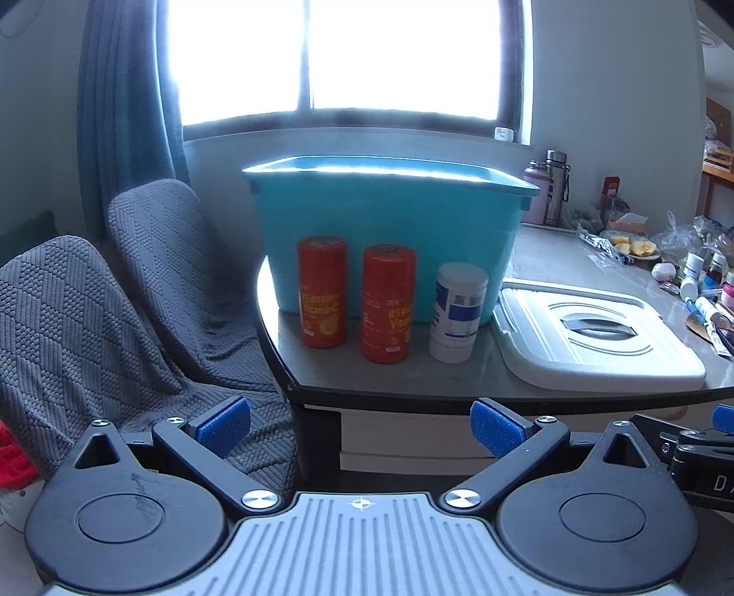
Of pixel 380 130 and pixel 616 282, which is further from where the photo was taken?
pixel 380 130

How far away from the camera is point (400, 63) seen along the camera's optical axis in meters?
0.963

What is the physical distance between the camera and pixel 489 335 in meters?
0.390

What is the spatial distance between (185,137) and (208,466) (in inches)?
55.53

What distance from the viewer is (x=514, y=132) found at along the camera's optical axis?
0.980m

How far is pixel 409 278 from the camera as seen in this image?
12.01 inches

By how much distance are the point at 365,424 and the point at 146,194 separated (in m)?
0.818

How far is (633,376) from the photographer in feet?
0.951

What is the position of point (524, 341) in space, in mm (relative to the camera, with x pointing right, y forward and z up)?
(178, 351, -29)

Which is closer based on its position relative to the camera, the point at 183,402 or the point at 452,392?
the point at 452,392

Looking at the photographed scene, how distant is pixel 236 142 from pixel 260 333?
0.884m

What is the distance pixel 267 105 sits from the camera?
104.1 centimetres

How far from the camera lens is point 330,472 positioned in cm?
43.5

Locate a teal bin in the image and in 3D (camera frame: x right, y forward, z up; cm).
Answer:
[386, 229], at (2.3, 34.4, 8.7)

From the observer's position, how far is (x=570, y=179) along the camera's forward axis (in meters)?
0.927

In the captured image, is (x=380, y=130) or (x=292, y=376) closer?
(x=292, y=376)

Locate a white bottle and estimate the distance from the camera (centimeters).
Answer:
(457, 313), 31.5 centimeters

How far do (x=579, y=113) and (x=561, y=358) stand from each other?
3.241 ft

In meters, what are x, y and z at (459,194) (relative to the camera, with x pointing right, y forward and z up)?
(0.094, 0.313, 0.118)
